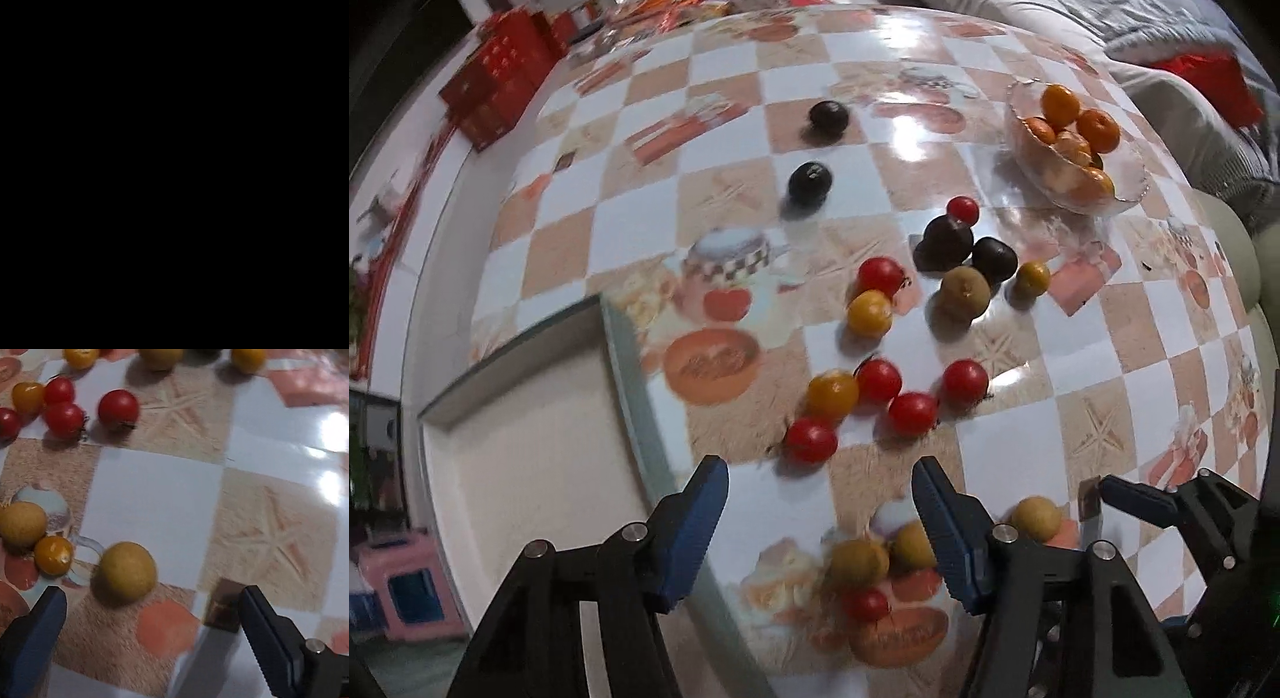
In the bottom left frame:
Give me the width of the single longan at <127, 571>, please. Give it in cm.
From the image, the width of the single longan at <127, 571> is estimated at 2.6 cm.

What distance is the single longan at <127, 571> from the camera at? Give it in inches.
The depth of the single longan at <127, 571> is 4.4 in.

